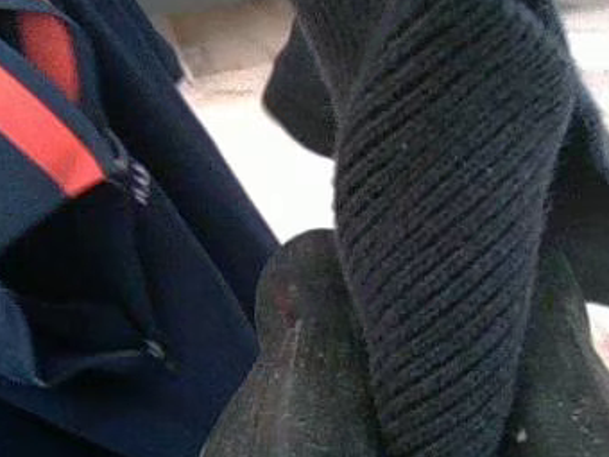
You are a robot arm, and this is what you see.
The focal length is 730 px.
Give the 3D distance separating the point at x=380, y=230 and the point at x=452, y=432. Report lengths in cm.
1.8 cm

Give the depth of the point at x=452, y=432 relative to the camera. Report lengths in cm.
5.9 cm

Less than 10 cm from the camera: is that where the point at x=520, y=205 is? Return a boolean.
true

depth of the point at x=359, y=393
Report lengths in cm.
6.2 cm

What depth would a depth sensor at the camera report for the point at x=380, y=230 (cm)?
6.0 cm

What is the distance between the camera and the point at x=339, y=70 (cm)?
6.7 cm

